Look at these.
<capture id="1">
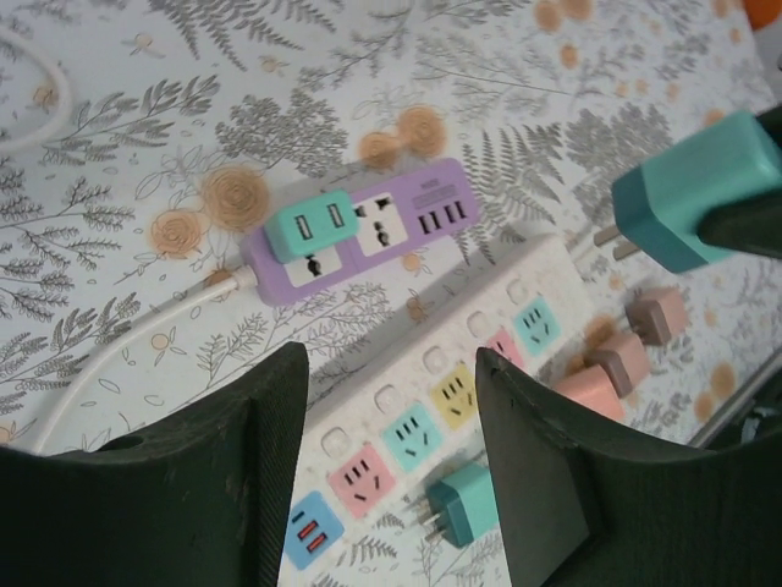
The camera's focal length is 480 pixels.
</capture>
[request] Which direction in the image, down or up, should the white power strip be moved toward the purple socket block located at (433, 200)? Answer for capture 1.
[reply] Up.
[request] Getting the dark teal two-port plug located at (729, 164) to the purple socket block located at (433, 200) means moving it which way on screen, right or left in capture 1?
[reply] Left.
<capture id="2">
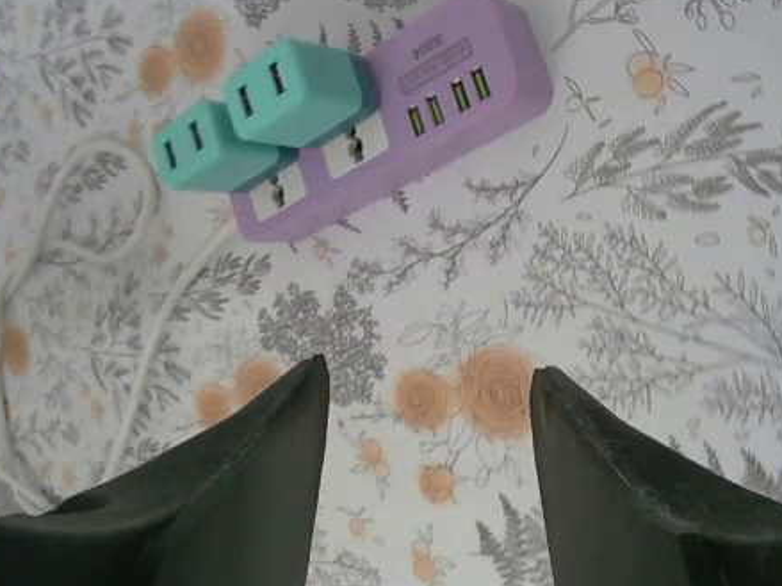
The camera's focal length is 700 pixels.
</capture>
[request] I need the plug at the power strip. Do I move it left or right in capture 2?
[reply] Right.
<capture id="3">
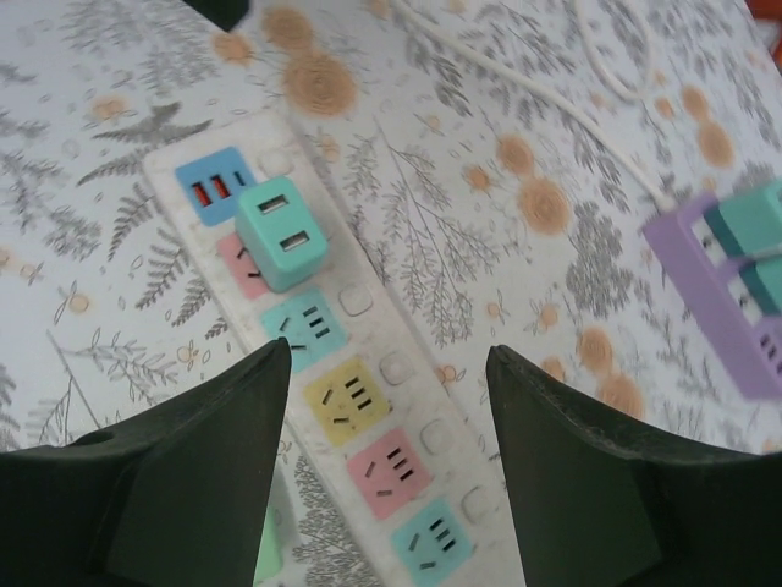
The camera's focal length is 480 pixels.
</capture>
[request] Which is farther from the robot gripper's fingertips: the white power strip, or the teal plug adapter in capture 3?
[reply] The white power strip.
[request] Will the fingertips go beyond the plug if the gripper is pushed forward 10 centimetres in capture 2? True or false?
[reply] False.
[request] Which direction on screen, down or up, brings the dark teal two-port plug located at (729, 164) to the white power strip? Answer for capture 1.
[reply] Down.
